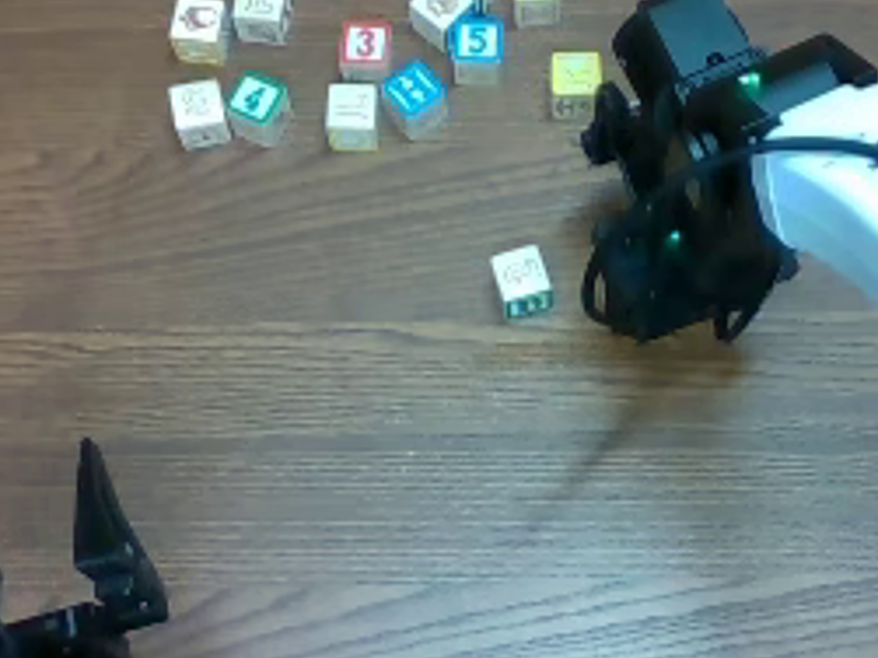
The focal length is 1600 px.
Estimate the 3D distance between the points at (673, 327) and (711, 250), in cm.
7.2
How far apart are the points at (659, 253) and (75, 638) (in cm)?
35.0
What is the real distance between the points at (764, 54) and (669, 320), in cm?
15.5
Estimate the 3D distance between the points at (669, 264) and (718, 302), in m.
0.039
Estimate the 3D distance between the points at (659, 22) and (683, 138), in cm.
8.8
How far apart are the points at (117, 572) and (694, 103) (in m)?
0.328
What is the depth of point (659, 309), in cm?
84.2
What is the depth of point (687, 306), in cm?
84.6
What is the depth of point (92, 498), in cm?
72.0
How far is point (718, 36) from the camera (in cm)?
75.6
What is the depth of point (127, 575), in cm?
71.1
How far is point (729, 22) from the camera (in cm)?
75.8
